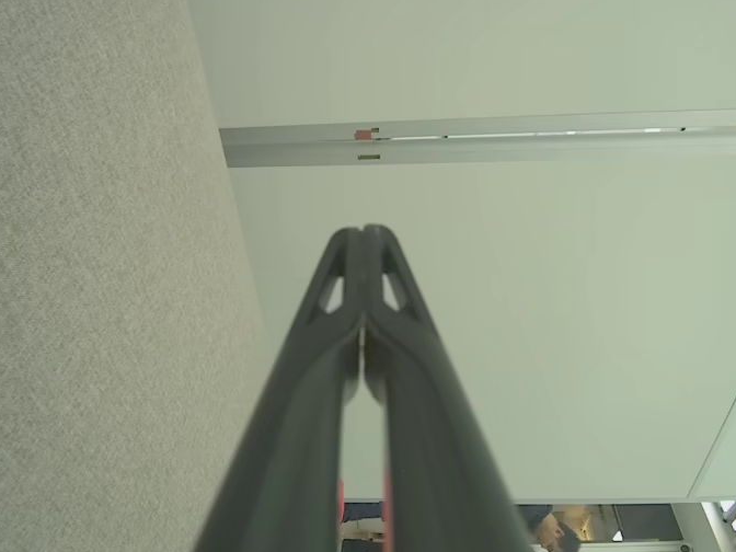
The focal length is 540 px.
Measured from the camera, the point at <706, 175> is 77 cm away.
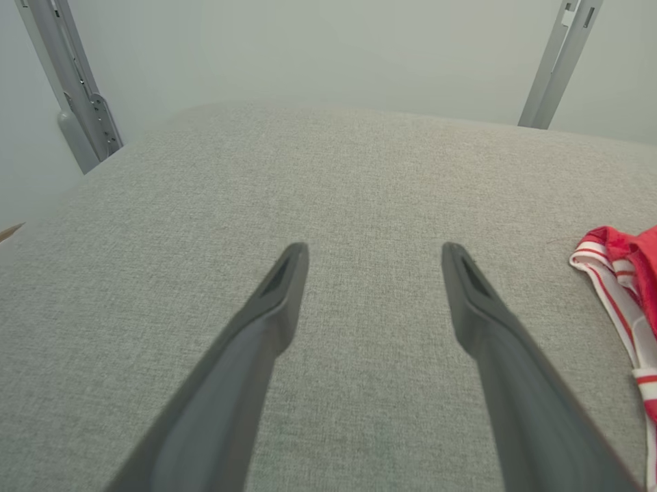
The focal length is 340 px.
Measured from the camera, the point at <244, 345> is 7 cm away.
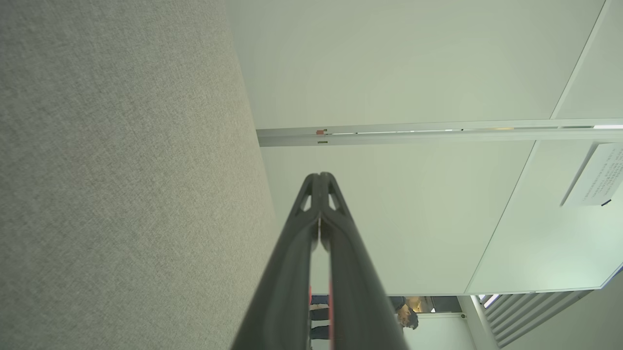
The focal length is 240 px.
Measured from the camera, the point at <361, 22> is 61 cm away.
